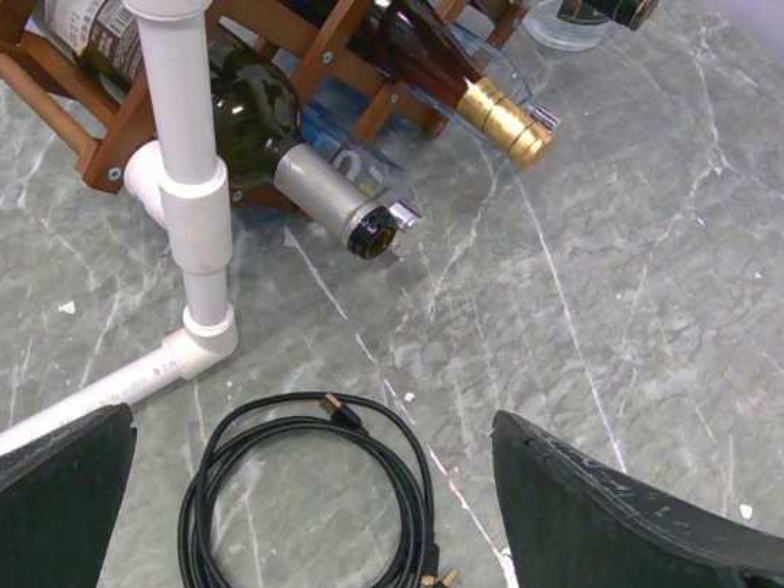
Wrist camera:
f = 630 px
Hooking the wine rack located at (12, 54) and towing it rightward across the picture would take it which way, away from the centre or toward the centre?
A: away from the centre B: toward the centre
B: toward the centre
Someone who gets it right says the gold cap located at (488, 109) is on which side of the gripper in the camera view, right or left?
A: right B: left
A: right
